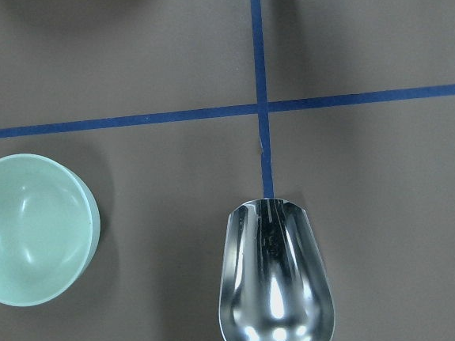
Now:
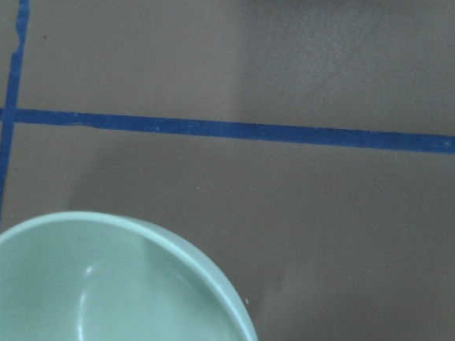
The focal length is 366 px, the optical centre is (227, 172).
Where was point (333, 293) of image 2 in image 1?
[99, 209]
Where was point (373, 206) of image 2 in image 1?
[113, 158]
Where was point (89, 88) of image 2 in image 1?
out of view
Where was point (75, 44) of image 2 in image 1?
out of view
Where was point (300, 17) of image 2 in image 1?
[64, 61]
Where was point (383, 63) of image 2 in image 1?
[109, 80]
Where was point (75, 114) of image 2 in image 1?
out of view
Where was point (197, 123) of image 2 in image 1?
[17, 129]
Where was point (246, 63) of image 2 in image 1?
[39, 90]
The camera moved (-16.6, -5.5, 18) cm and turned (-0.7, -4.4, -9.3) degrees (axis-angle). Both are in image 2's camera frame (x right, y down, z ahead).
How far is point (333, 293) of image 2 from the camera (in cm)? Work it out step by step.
Same point in image 1: (99, 209)
Lens distortion: small
With the camera's turn undone = (99, 209) rotated by (0.7, 4.4, 9.3) degrees = (126, 185)
Shift in x = 126 - 333 = -207 px
Pixels from centre = 126 - 227 = -101 px
Depth = (focal length × move right - pixels from centre × move ahead) / shift = (366 × (-16.6) - (-101) × 18) / (-207) = (-6075.6 - (-1818)) / (-207) = -4257.6 / (-207) = 20.6 cm
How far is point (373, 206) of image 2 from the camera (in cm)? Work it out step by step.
Same point in image 1: (113, 158)
Lens distortion: small
With the camera's turn undone = (113, 158) rotated by (0.7, 4.4, 9.3) degrees = (147, 138)
Shift in x = 147 - 373 = -226 px
Pixels from centre = 147 - 227 = -80 px
Depth = (focal length × move right - pixels from centre × move ahead) / shift = (366 × (-16.6) - (-80) × 18) / (-226) = (-6075.6 - (-1440)) / (-226) = -4635.6 / (-226) = 20.5 cm
